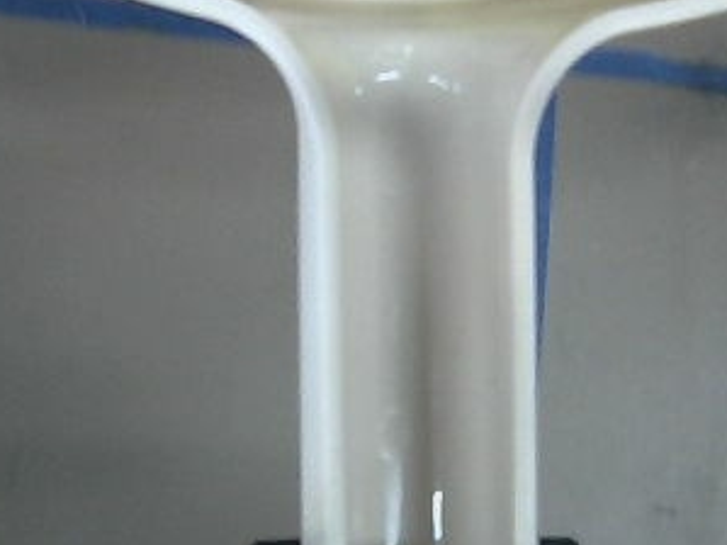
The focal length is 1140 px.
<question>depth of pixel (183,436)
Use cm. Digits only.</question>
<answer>34.1</answer>
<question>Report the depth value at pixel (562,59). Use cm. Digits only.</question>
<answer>15.5</answer>
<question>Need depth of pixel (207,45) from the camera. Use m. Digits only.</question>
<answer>0.352</answer>
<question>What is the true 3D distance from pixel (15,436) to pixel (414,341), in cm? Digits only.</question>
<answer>21.5</answer>
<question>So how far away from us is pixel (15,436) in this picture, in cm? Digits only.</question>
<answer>33.3</answer>
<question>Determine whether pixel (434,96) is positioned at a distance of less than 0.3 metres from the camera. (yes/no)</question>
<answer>yes</answer>
